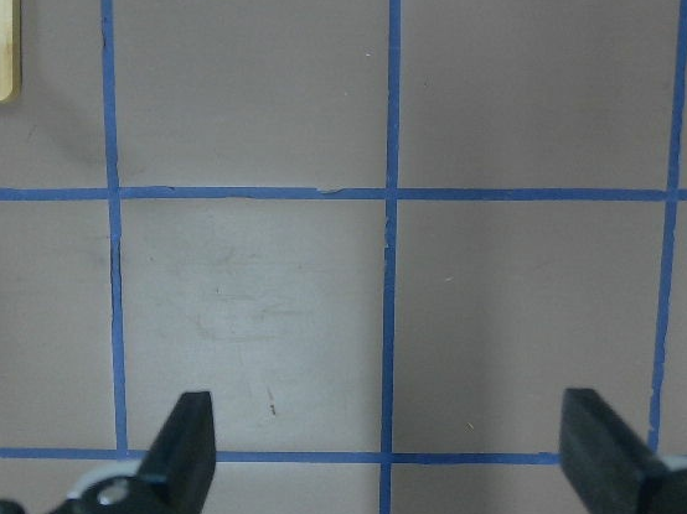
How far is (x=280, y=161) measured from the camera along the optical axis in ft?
1.624

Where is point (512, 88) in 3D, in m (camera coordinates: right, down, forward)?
(0.146, -0.146, 0.497)

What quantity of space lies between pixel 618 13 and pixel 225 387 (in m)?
0.472

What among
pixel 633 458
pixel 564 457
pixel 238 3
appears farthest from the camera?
pixel 238 3

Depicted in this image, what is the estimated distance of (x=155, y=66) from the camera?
0.489 meters

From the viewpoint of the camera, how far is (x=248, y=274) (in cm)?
50.7

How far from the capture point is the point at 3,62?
1.565 ft

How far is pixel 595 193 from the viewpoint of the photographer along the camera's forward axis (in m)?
0.494

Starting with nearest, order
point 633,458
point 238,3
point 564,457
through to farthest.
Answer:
point 633,458, point 564,457, point 238,3

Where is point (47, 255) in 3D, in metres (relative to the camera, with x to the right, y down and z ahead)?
(-0.261, -0.001, 0.505)

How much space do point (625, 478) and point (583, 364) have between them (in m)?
0.433

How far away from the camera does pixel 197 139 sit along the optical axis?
495mm

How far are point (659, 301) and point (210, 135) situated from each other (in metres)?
0.419

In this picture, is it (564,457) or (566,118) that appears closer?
(564,457)

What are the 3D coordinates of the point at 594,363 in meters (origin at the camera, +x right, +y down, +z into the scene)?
(0.223, 0.095, 0.510)

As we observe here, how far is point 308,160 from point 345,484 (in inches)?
11.53

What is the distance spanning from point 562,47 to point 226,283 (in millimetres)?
355

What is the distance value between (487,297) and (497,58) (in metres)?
0.207

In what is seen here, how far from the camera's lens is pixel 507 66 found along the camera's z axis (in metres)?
0.495

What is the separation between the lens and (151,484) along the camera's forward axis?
0.107 metres

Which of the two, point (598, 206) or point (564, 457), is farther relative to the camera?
point (598, 206)

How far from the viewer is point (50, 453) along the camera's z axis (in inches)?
20.25
